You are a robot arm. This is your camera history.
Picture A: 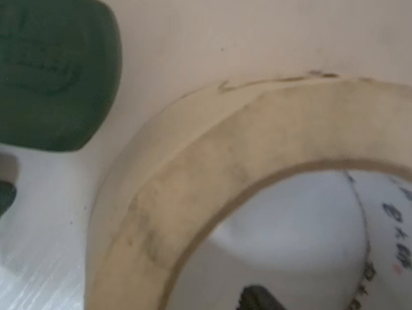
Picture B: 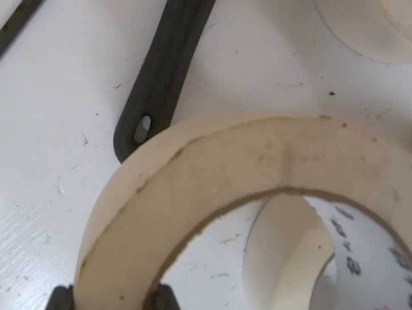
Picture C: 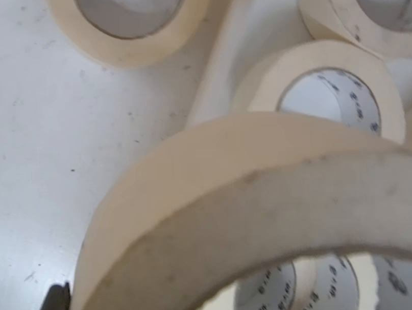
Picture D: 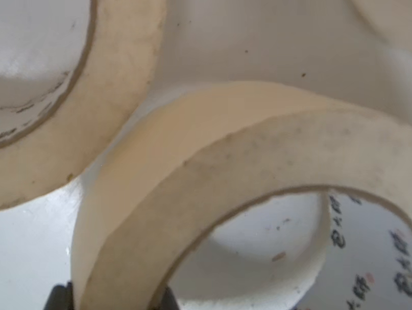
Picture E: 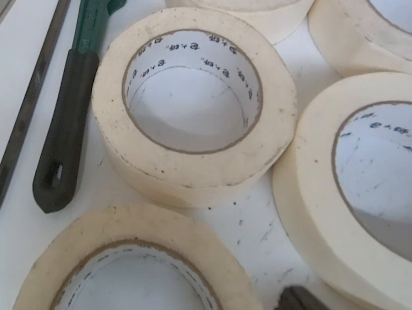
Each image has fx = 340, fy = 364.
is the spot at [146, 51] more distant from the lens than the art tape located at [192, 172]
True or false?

True

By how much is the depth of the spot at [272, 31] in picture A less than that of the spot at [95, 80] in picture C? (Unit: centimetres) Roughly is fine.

14 cm

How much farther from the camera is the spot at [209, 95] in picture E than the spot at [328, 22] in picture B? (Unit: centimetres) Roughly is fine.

4 cm

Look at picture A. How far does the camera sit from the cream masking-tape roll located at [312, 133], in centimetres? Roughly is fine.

8 cm

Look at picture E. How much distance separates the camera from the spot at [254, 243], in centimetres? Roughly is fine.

21 cm

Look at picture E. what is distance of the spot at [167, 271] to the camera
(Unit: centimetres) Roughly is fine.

20 cm

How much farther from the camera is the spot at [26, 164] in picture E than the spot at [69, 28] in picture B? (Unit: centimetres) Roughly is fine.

4 cm

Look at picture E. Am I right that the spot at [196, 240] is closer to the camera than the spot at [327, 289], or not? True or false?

True

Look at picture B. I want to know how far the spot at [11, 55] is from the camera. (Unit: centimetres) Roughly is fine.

16 cm

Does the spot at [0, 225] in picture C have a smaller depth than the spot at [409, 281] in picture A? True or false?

False

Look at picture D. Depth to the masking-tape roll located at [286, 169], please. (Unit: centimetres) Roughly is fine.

9 cm

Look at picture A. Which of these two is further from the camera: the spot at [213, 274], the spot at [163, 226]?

The spot at [213, 274]

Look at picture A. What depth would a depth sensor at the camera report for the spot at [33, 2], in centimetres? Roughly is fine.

7 cm

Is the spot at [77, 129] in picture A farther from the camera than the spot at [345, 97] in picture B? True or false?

False

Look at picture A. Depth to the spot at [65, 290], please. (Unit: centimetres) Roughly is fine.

11 cm

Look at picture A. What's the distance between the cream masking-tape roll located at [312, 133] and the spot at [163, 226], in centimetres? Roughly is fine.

4 cm

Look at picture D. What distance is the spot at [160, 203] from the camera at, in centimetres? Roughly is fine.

8 cm

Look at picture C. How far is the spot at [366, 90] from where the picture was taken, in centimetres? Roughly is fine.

28 cm

